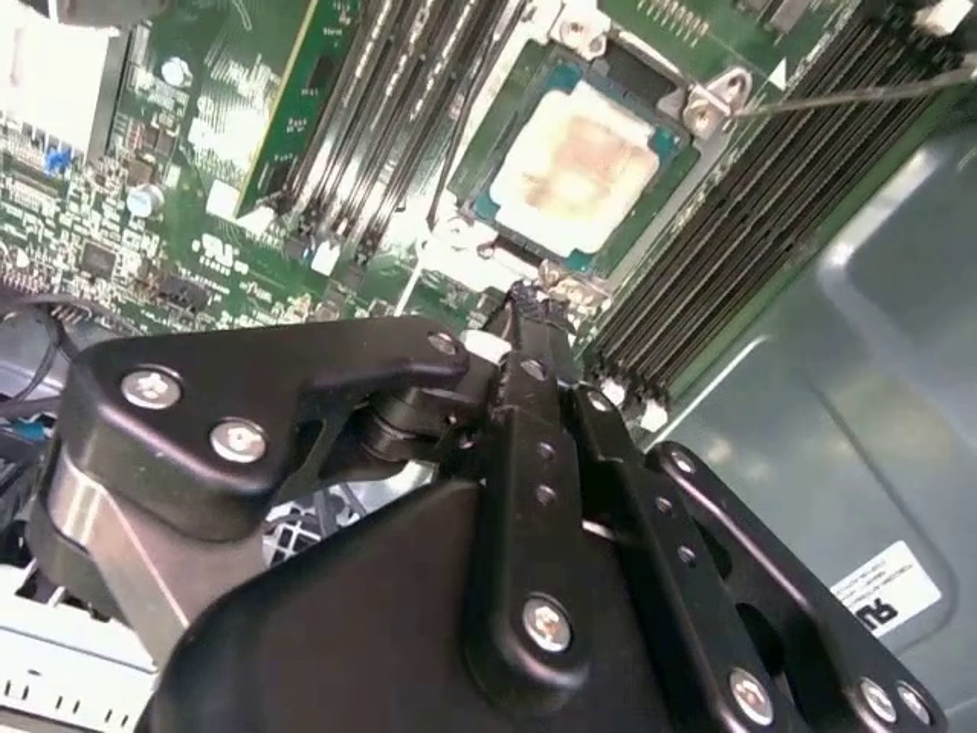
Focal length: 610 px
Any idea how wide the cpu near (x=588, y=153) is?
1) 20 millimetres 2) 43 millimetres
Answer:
2)
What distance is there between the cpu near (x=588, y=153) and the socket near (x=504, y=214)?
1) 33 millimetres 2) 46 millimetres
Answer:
1)
